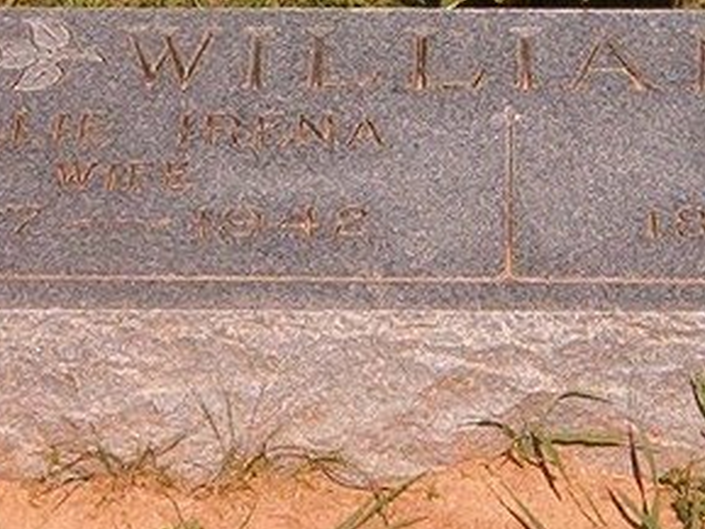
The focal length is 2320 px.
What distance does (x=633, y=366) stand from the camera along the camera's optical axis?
336 cm

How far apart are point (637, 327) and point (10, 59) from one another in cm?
119

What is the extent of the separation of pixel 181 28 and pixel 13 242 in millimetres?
601

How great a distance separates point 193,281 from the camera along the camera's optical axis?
133 inches

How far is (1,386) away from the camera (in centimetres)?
345

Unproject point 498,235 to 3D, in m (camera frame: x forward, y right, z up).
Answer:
(3.45, 0.22, 0.04)

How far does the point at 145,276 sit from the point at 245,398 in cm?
24

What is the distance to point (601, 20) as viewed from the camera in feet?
12.7

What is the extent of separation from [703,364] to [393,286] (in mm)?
466

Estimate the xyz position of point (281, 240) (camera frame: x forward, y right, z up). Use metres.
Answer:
(3.46, -0.10, 0.04)

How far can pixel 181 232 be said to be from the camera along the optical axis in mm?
3483

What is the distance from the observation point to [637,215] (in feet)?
11.4

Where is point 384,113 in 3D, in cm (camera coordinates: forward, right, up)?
(371, 5, 24)

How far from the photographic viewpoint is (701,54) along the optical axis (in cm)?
380

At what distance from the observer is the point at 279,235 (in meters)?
3.47

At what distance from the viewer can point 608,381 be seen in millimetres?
3392

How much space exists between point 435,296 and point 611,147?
1.50 feet

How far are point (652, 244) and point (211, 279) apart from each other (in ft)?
2.14
